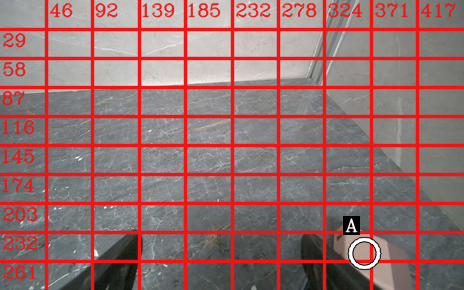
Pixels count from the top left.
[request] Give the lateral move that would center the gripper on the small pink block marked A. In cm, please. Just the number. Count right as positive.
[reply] 12.1
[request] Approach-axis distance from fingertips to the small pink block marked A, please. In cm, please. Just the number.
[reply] 2.1
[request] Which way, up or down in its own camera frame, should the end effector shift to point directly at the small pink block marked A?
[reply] down
